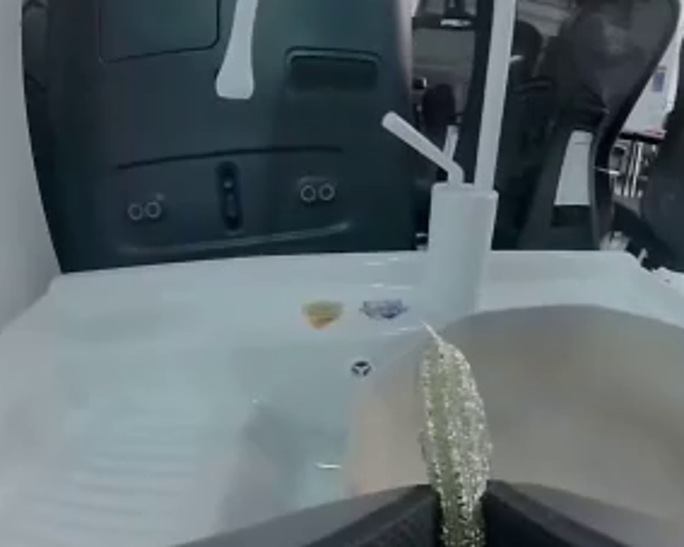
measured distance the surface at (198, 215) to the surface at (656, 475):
0.584 metres
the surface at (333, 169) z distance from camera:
0.512 metres
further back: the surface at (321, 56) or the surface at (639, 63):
The surface at (639, 63)
